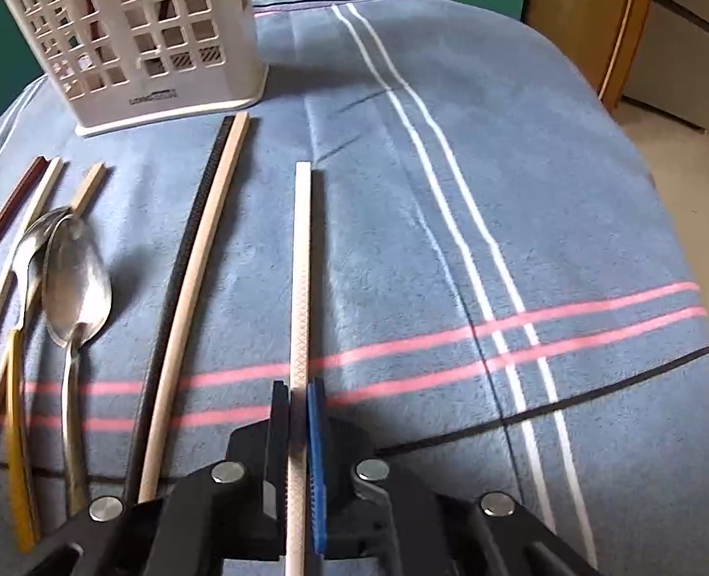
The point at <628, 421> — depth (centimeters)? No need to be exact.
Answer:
12cm.
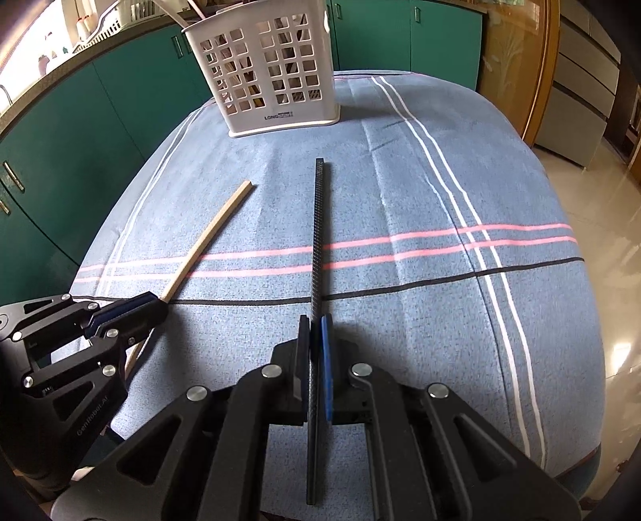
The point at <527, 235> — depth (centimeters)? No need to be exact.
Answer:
14cm.
